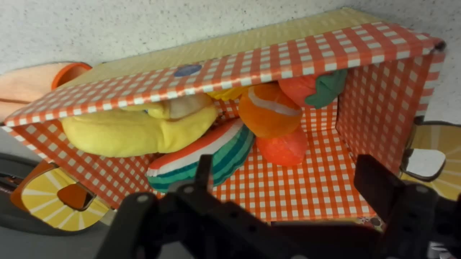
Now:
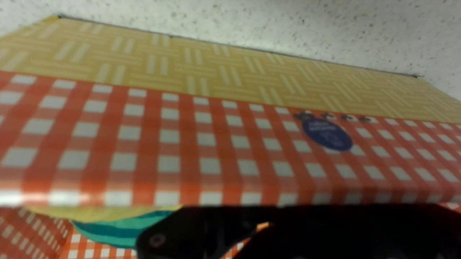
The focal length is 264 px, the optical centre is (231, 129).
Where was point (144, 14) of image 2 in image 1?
[144, 10]
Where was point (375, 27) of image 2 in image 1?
[299, 11]
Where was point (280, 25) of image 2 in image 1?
[230, 13]
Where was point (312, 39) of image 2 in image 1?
[256, 22]
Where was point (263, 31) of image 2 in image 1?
[219, 18]
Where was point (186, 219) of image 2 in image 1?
on the gripper
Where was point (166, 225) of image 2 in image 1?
on the gripper
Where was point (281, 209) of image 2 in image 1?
on the gripper
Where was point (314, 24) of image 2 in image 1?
[253, 11]
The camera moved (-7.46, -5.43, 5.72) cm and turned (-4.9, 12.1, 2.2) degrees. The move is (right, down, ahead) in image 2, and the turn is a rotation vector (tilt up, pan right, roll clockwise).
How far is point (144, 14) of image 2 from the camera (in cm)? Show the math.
In image 1: (144, 10)
Lens distortion: small
Without the rotation = (144, 10) rotated by (4.9, -12.1, -2.2) degrees = (64, -28)
Disparity in x = 64 - 144 = -80 px
Pixels from centre = 64 - 231 = -167 px
Depth = (focal length * move right - pixels from centre * move ahead) / disparity = (264 * (-7.46) - (-167) * 5.72) / (-80) = (-1969.44 - (-955.24)) / (-80) = -1014.2 / (-80) = 12.7 cm
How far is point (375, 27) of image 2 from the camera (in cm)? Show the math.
In image 1: (299, 11)
Lens distortion: small
Without the rotation = (299, 11) rotated by (4.9, -12.1, -2.2) degrees = (238, -15)
Disparity in x = 238 - 375 = -137 px
Pixels from centre = 238 - 231 = 7 px
Depth = (focal length * move right - pixels from centre * move ahead) / disparity = (264 * (-7.46) - 7 * 5.72) / (-137) = (-1969.44 - 40.04) / (-137) = -2009.48 / (-137) = 14.7 cm
